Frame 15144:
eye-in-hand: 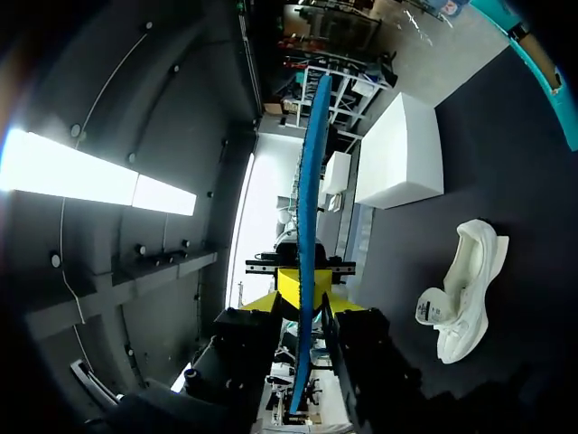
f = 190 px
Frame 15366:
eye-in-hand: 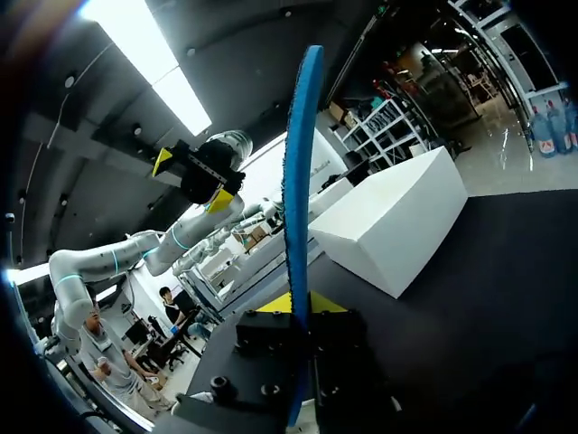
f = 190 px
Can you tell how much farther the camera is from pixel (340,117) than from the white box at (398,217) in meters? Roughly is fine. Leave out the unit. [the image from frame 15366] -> 3.9
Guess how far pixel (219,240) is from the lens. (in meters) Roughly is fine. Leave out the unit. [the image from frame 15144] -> 4.7
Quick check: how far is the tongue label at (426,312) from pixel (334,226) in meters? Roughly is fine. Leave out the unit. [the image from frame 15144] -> 1.4
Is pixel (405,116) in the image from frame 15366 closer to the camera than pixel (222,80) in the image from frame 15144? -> Yep.
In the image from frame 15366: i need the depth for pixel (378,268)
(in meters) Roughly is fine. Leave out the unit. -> 0.3
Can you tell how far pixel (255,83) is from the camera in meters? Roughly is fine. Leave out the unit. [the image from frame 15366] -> 3.0
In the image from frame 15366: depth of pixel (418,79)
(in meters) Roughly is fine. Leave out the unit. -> 3.2
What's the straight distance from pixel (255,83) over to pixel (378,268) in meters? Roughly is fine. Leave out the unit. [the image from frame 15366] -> 4.1
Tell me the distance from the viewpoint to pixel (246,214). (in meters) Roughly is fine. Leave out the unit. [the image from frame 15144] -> 4.8
